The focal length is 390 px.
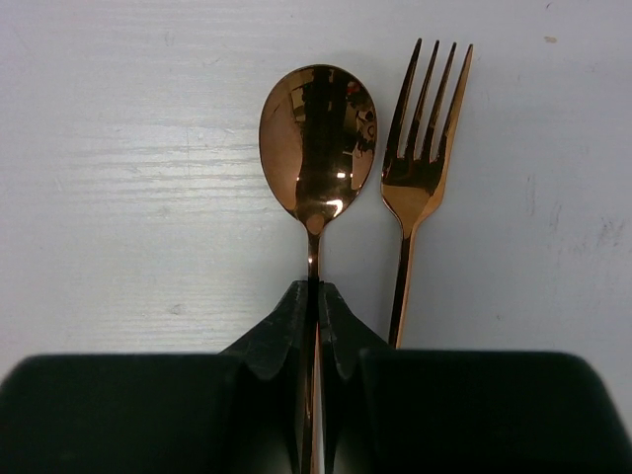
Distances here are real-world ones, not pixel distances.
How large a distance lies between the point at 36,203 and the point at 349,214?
11.9cm

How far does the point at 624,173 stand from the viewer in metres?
0.140

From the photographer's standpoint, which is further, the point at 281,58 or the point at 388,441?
the point at 281,58

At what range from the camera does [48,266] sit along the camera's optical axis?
0.151 meters

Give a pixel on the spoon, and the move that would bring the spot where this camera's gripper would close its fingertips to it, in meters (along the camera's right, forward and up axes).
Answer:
(317, 138), offset (0.002, -0.026, 0.051)

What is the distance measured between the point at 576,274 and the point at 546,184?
0.037 metres

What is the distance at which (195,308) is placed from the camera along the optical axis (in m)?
0.153

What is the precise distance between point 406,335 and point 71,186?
14.1 centimetres

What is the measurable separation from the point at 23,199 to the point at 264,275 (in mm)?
96

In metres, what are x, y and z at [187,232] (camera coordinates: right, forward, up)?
(-0.048, 0.148, 0.001)

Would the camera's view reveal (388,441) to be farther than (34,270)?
No

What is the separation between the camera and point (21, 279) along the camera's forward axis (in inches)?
5.96

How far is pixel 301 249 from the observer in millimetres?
149

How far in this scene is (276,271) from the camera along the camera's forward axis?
0.150m

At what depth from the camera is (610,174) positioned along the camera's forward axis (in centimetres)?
14.1

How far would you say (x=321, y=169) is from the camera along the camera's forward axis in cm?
12.6

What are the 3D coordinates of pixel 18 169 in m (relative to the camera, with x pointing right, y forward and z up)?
(-0.111, 0.145, 0.025)

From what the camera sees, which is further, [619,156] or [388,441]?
[619,156]
